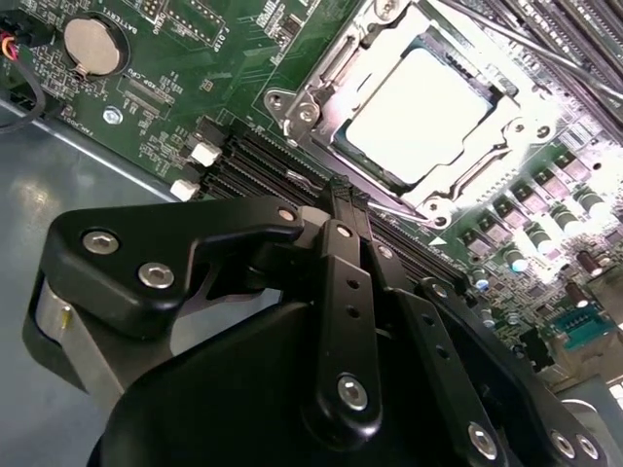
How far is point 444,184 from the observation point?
16.6 cm

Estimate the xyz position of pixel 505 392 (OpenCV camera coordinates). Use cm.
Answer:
(4.6, 3.8, 8.9)

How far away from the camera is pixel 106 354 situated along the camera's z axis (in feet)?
0.21

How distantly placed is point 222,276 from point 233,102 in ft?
0.27

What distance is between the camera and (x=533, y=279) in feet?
0.66

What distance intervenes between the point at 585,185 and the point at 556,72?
0.06m

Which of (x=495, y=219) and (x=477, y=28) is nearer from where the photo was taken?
(x=477, y=28)

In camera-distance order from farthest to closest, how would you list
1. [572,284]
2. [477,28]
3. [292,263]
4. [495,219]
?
[572,284] > [495,219] > [477,28] > [292,263]

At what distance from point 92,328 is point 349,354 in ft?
0.15

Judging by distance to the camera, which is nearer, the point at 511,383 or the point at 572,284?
the point at 511,383

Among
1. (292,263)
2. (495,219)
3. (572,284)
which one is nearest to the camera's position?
(292,263)

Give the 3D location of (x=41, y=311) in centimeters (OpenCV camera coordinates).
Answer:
(-5.3, 1.6, 7.5)

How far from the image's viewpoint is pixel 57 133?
161 mm

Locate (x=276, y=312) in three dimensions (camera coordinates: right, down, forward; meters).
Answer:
(-0.007, 0.018, 0.083)

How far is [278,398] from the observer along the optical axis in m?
0.06

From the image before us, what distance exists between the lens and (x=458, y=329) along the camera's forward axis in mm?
104

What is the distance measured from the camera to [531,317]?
0.22 metres

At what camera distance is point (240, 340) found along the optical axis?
0.07 m

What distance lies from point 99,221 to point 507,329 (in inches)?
8.89

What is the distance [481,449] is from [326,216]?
8.6cm

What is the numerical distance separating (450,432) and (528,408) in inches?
1.21

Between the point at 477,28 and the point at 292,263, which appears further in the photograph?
the point at 477,28

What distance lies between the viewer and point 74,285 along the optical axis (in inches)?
2.68
